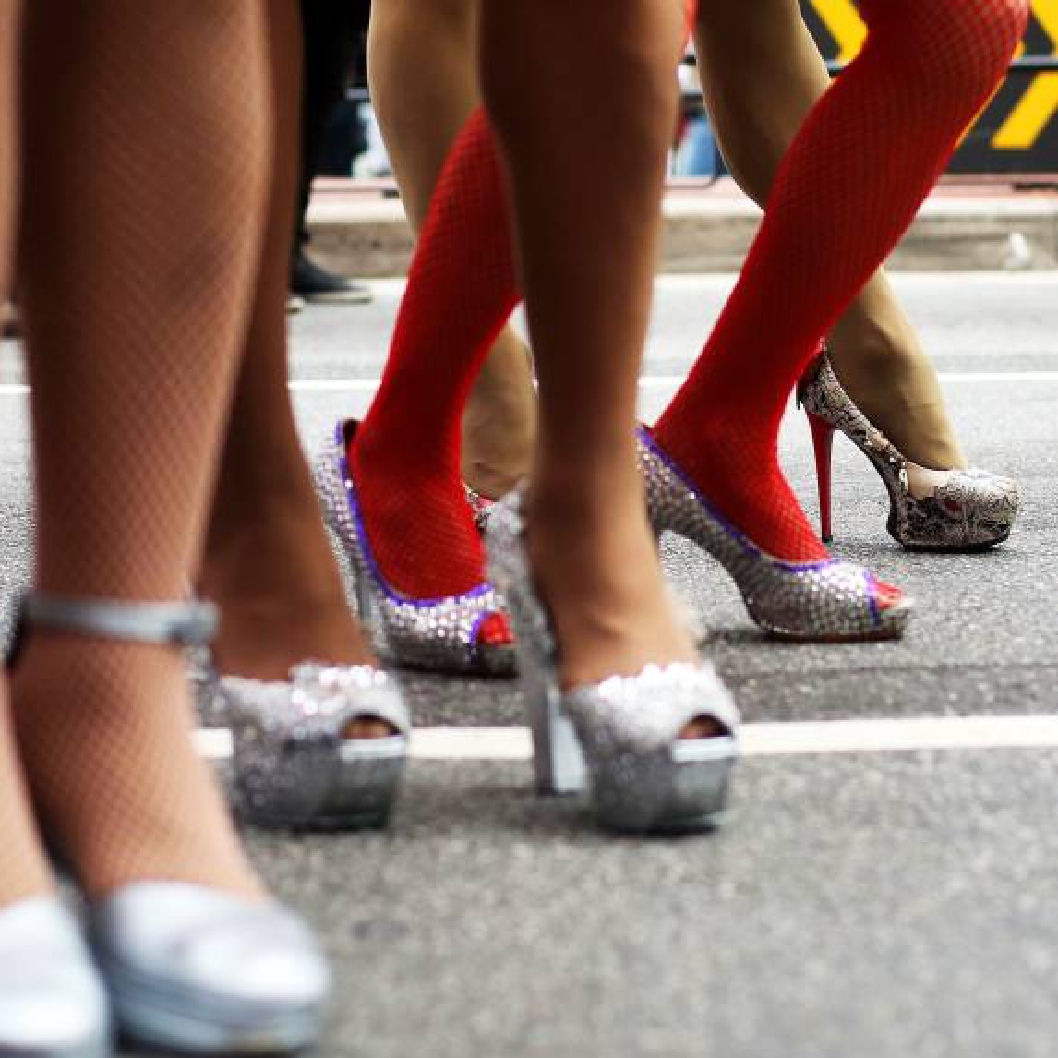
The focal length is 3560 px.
To pick up the ankle strap near 124,619, how wide is it across? Tell me briefly.
0.02 m or so.
Compare the depth of the ankle strap near 124,619 and the fishnet stocking near 438,379. Which is farther? Answer in a sentence.
The fishnet stocking is deeper.
